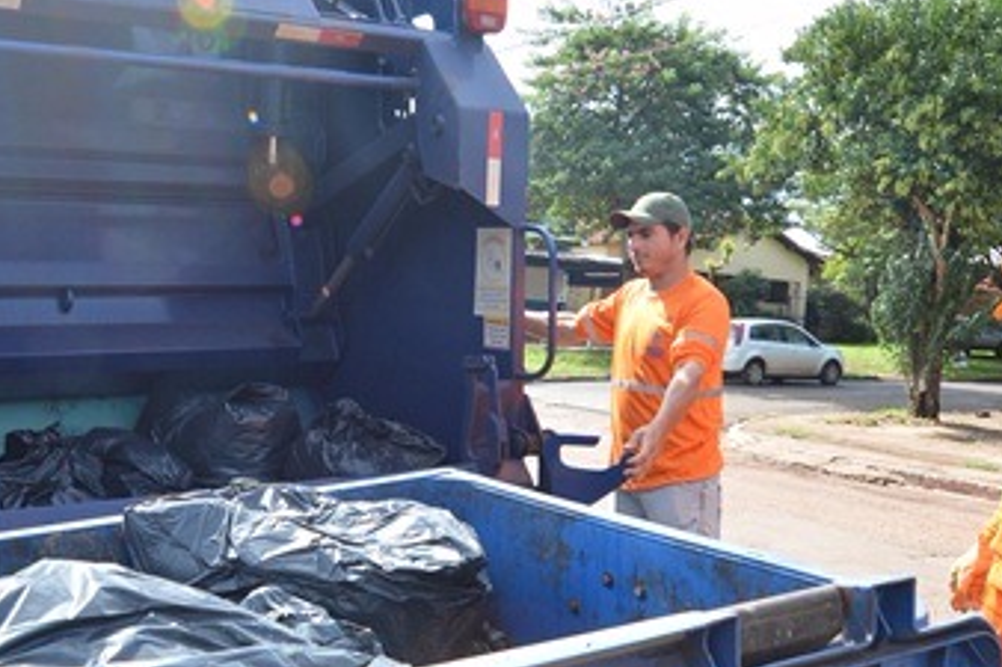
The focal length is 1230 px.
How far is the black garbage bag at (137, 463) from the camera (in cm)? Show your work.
Opposite edges: (83, 436), (192, 484)
True size ≈ 37.9 cm
Apparent size = √((192 − 83)² + (484 − 436)²) = 119 px
Depth = focal length × true size / apparent size = 1230 × 37.9 / 119 = 391.7 cm
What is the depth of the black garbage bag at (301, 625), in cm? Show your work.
Opposite edges: (250, 591), (378, 655)
True size ≈ 20.8 cm
Apparent size = √((378 − 250)² + (655 − 591)²) = 143 px
Depth = focal length × true size / apparent size = 1230 × 20.8 / 143 = 178.9 cm
